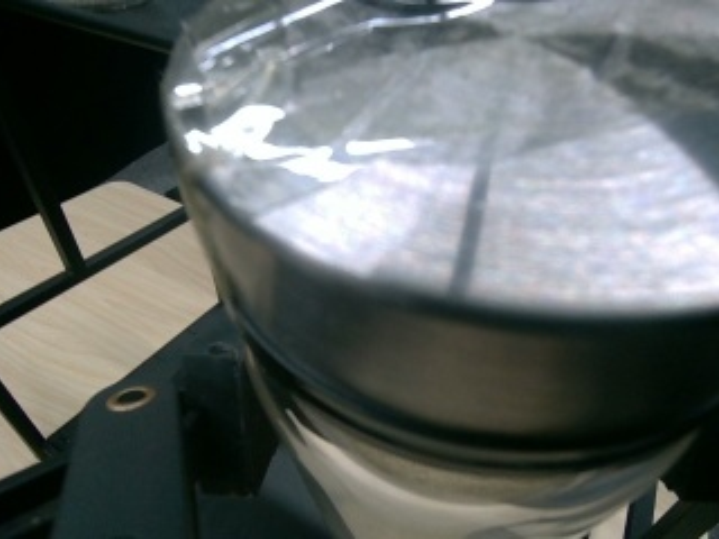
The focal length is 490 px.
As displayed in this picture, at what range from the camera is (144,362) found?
17.23 inches

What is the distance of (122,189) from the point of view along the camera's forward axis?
2.251 feet

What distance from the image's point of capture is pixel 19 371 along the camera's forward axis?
44.7 cm

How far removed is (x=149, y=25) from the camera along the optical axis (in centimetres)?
21.0

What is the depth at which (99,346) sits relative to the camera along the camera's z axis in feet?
1.54

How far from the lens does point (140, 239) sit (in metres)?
0.38

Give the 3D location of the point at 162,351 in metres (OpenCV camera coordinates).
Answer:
(-0.173, 0.073, 0.449)

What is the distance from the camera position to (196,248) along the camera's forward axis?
0.59 meters

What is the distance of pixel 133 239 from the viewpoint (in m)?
0.38

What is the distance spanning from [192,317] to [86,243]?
189 millimetres

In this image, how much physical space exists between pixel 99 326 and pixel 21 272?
13.5 centimetres

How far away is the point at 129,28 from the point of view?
0.20 metres

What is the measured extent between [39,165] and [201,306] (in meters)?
0.24

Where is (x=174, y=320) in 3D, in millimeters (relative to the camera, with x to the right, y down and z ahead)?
(-180, 50, 497)

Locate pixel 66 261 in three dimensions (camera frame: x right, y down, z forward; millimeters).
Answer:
(-192, -5, 339)
